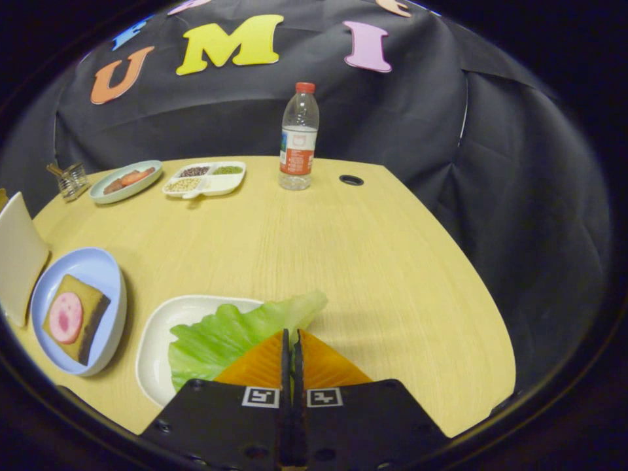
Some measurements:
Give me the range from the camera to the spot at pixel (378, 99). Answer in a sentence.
Relative to the camera, the spot at pixel (378, 99) sits at a depth of 550 mm.
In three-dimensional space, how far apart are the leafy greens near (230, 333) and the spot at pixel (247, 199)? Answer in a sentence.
The leafy greens near (230, 333) and the spot at pixel (247, 199) are 278 mm apart.
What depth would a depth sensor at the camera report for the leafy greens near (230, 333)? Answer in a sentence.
The distance between the camera and the leafy greens near (230, 333) comes out to 138 mm.
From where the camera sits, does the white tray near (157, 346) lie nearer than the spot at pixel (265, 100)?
Yes.
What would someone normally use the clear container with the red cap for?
It is normally used for holding and drinking water or another beverage.
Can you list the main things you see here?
Gripper, lettuce, dishes with food, bottle, glass jar, table, colourful letters
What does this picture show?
A gripper reaches over a pale wooden table holding several dishes of food and a bottle, with dark cloth and colourful letters behind it.
